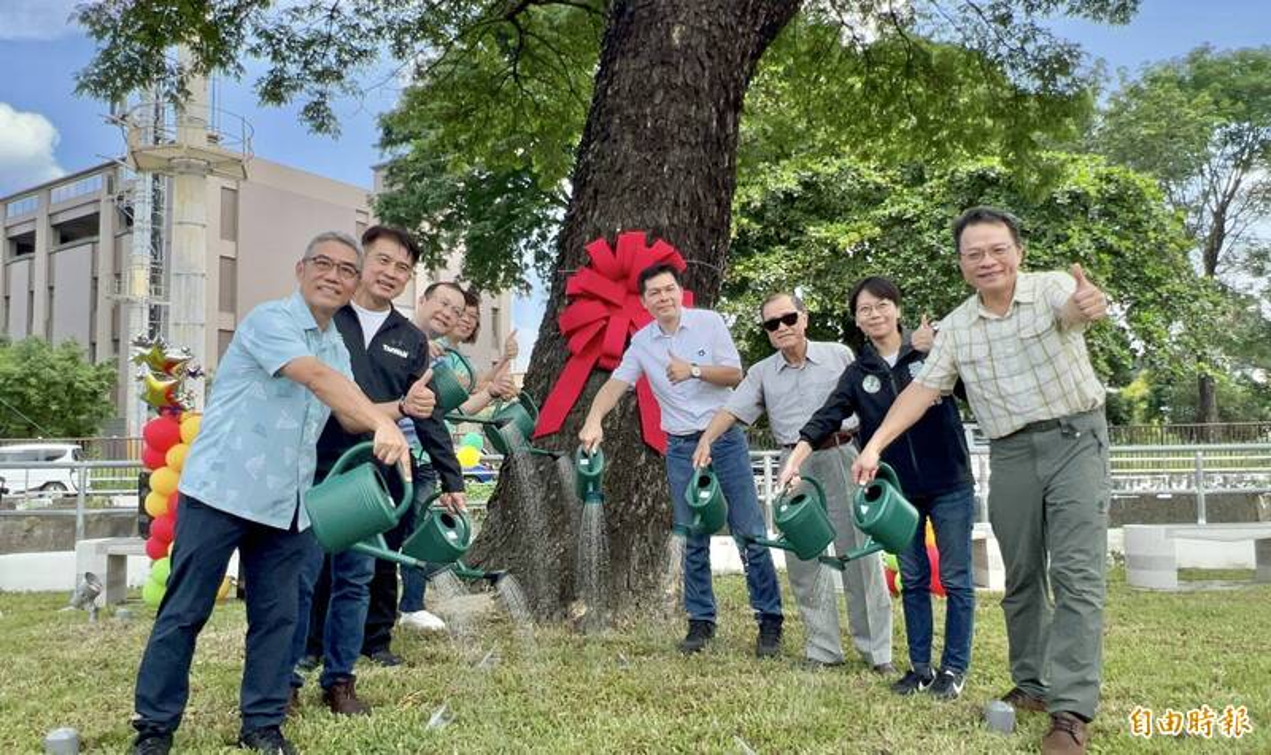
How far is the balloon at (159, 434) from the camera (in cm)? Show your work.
Opposite edges: (142, 432), (180, 432)
Actual size ≈ 24.1 cm
Size in the image = 180 - 142 = 38 px
Focal length ≈ 1020 px
Depth = focal length × actual size / size in the image = 1020 × 24.1 / 38 = 646.9 cm
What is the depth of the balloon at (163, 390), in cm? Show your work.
Opposite edges: (142, 381), (181, 381)
Actual size ≈ 26.0 cm
Size in the image = 181 - 142 = 39 px
Depth = focal length × actual size / size in the image = 1020 × 26.0 / 39 = 680.0 cm
